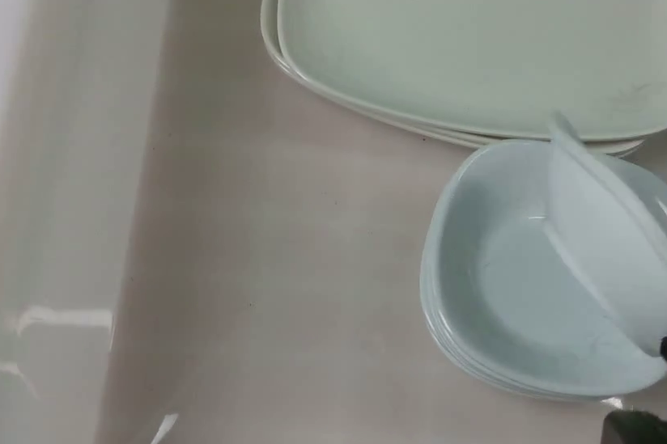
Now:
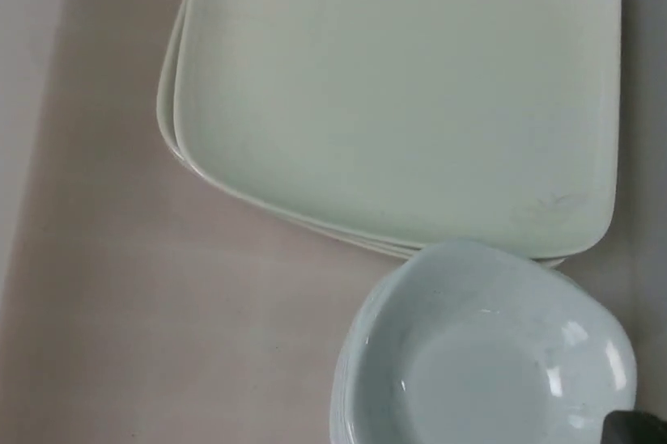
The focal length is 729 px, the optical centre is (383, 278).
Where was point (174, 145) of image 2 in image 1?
[278, 53]
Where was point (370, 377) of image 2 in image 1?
[453, 239]
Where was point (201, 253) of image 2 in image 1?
[301, 149]
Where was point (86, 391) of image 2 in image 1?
[207, 265]
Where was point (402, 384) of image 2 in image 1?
[483, 250]
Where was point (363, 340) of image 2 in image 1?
[446, 205]
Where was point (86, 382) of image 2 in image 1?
[206, 258]
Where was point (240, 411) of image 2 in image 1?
[339, 285]
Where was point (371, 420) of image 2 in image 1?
[454, 276]
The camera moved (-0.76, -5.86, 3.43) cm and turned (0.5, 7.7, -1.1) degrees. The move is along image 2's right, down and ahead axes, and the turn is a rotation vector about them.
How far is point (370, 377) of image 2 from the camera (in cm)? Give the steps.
In image 1: (453, 239)
Lens distortion: small
With the camera's turn undone = (453, 239) rotated by (-0.5, -7.7, 1.1) degrees = (355, 246)
Shift in y = 246 − 377 = -131 px
Pixels from centre = 246 − 278 = -32 px
Depth = (focal length × move down − pixels from centre × move ahead) / shift = (729 × (-5.86) − (-32) × 3.43) / (-131) = (-4271.94 − (-109.76)) / (-131) = -4162.18 / (-131) = 31.8 cm
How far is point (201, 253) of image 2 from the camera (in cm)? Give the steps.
In image 1: (301, 149)
Lens distortion: small
With the camera's turn undone = (301, 149) rotated by (-0.5, -7.7, 1.1) degrees = (202, 150)
Shift in y = 150 − 253 = -103 px
Pixels from centre = 150 − 278 = -128 px
Depth = (focal length × move down − pixels from centre × move ahead) / shift = (729 × (-5.86) − (-128) × 3.43) / (-103) = (-4271.94 − (-439.04)) / (-103) = -3832.9 / (-103) = 37.2 cm
